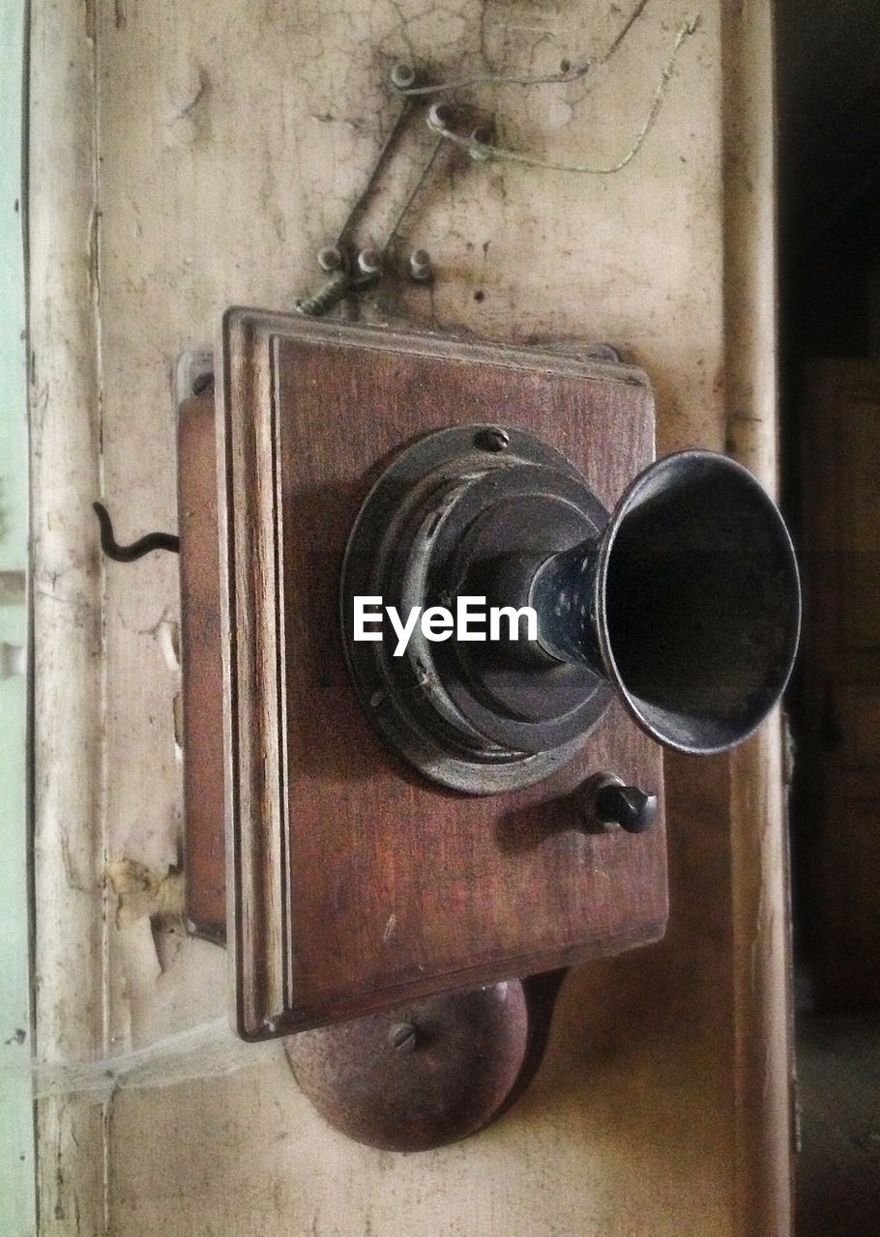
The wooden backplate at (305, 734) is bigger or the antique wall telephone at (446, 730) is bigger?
The antique wall telephone.

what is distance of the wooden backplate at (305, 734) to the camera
38.7 cm.

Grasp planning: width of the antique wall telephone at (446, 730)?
18.5 cm.

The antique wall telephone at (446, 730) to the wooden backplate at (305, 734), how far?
4.6 cm.

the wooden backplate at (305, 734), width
14.1 cm.

